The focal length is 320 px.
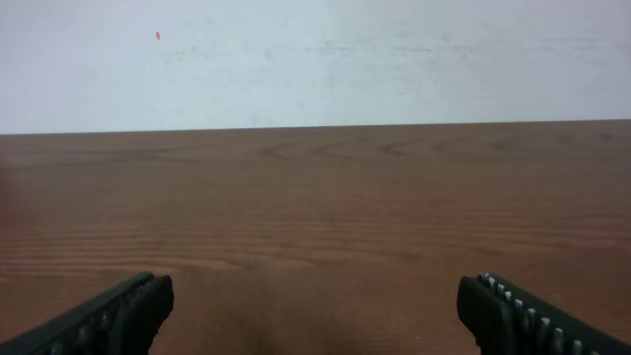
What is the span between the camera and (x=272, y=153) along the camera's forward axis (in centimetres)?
52.6

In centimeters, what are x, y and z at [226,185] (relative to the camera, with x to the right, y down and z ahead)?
(-12.7, 1.1, 44.4)

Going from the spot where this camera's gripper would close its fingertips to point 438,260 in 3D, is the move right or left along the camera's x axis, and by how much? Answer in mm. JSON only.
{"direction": "right", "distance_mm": 124}

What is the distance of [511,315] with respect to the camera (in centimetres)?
7.2

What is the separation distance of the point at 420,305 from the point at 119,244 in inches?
12.38

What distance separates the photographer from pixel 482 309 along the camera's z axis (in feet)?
0.270

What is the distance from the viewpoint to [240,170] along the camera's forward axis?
478 mm

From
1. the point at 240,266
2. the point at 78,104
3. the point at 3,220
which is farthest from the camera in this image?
the point at 78,104

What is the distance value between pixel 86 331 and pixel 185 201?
0.372 metres

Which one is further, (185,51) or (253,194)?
(185,51)

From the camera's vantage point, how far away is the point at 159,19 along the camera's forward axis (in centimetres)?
50.6

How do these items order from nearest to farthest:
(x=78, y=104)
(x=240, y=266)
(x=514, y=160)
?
(x=240, y=266), (x=514, y=160), (x=78, y=104)

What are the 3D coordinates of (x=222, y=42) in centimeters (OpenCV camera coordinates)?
(-15.9, -22.5, 53.1)

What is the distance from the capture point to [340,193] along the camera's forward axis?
429 millimetres

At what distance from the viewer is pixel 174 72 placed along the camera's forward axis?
21.63 inches

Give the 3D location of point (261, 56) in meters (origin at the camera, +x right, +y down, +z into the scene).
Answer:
(-0.096, -0.207, 0.547)

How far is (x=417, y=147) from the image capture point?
54.6 cm

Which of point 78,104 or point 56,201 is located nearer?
point 56,201

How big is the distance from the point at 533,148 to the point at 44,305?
0.686 metres

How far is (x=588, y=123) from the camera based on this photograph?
2.105 ft

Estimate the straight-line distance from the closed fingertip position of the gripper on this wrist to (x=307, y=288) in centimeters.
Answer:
21.4

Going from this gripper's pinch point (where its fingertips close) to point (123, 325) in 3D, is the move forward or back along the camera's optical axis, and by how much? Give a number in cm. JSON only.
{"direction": "back", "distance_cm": 2.5}

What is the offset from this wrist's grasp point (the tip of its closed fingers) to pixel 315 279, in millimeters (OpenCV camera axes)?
(-2, 64, 211)

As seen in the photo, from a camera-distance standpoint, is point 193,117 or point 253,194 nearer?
point 253,194

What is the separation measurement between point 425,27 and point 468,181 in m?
0.278

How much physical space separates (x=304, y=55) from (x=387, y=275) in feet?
1.311

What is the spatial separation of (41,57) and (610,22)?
974mm
